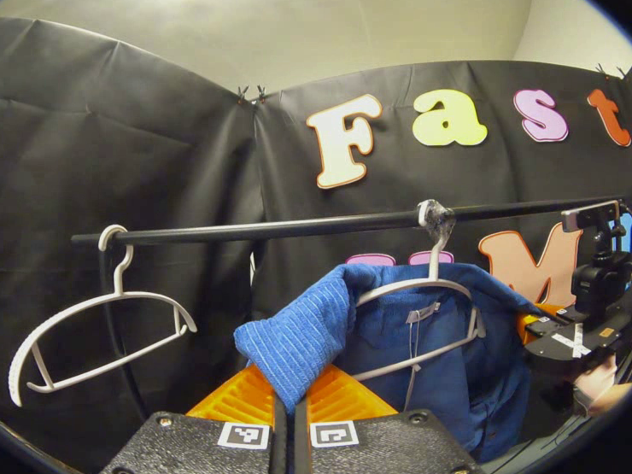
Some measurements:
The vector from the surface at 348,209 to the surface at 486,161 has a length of 441 millimeters.
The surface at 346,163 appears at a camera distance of 820 millimeters.
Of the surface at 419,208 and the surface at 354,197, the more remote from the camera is the surface at 354,197.
